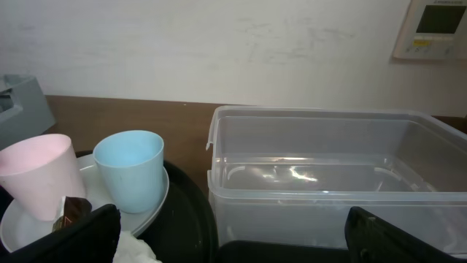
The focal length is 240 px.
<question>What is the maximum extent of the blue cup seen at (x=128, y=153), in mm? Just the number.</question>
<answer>100</answer>
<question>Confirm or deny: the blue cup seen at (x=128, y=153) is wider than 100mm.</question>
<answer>nope</answer>
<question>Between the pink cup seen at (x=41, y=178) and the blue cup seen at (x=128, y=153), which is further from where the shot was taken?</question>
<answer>blue cup</answer>
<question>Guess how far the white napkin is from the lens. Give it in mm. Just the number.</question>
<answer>209</answer>
